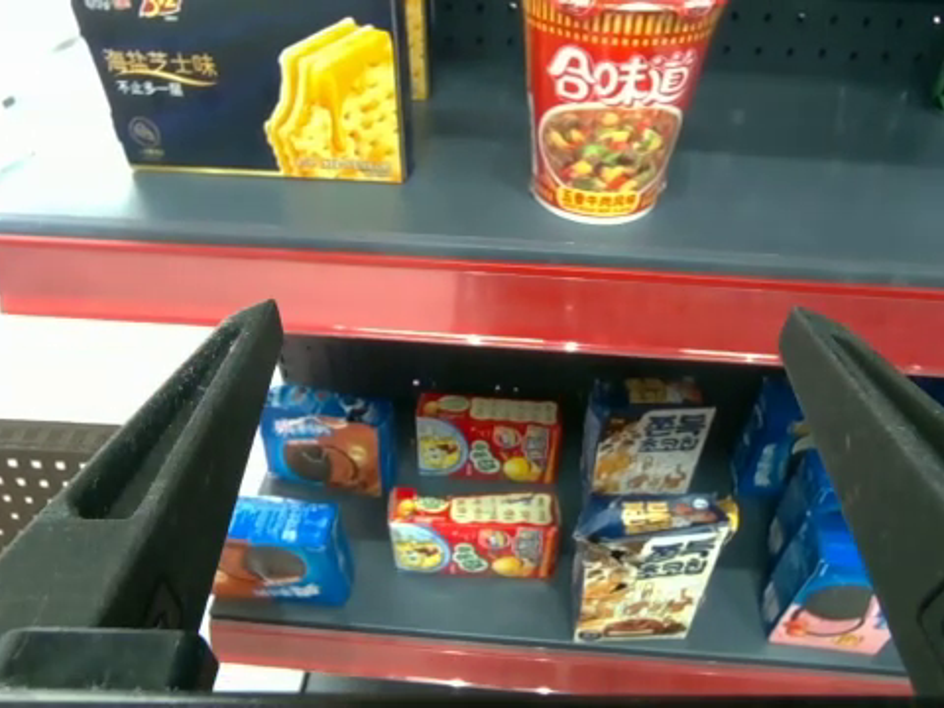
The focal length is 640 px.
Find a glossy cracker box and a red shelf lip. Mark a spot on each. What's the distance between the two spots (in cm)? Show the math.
Glossy cracker box: at (258, 87), depth: about 32.2 cm
Red shelf lip: at (486, 303), depth: about 30.5 cm
Difference in the image plane: about 15.9 cm
Depth difference = 32.2 - 30.5 = 1.7 cm
Total distance = sqrt(difference in the image plane^2 + depth difference^2) = sqrt(15.9^2 + 1.7^2) = 16.0 cm
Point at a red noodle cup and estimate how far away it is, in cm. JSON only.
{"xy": [618, 50], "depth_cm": 26.3}
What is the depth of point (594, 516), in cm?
48.4
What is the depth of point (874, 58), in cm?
48.6
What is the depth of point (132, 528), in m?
0.076
